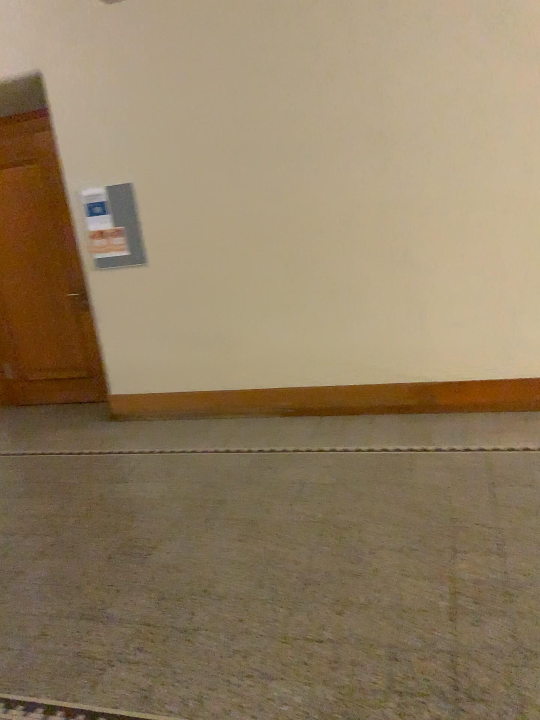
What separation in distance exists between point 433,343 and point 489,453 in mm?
898

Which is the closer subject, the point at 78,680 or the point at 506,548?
the point at 78,680

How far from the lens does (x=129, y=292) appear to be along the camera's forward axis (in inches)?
183

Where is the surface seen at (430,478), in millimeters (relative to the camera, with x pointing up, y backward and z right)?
(-687, -3254, 881)

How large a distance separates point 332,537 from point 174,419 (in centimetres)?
218

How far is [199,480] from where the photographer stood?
11.8ft

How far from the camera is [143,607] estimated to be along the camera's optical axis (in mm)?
2494

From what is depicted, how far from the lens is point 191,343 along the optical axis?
4.61 m

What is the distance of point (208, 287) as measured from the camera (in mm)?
4445

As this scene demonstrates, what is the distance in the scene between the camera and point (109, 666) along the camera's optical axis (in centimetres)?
218

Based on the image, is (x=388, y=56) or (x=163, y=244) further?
(x=163, y=244)

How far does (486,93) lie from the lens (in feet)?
11.7

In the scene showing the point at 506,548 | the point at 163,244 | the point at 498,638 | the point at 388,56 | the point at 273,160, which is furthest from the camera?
the point at 163,244

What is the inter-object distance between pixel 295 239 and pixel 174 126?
1.16 meters

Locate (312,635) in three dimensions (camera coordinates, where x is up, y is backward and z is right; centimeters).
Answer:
(-105, -220, 16)

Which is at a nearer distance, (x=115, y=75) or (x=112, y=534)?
(x=112, y=534)

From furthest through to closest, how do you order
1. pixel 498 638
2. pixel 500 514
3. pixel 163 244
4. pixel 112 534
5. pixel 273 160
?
1. pixel 163 244
2. pixel 273 160
3. pixel 112 534
4. pixel 500 514
5. pixel 498 638

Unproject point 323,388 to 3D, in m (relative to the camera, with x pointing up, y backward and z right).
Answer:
(-0.27, -4.39, 0.40)

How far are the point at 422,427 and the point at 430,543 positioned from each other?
1.37 m

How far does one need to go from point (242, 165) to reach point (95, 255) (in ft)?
4.49

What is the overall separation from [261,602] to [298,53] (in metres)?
3.25

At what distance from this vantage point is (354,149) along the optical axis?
12.7 feet

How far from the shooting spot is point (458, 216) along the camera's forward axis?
12.5 feet
